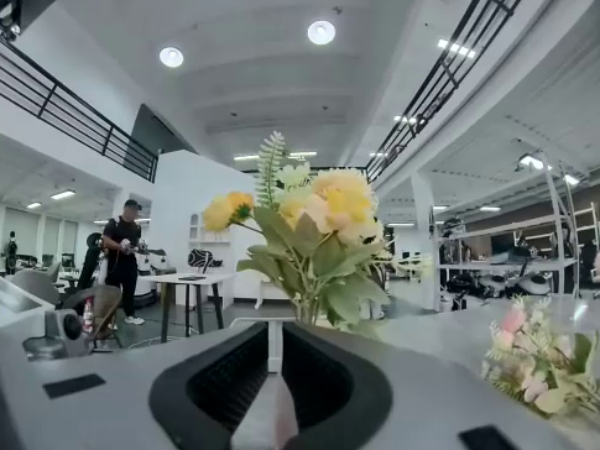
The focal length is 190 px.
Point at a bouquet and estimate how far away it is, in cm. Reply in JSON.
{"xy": [322, 252], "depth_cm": 15.2}
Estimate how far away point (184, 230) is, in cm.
378.0
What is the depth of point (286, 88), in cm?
488.0
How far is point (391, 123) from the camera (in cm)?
512.5
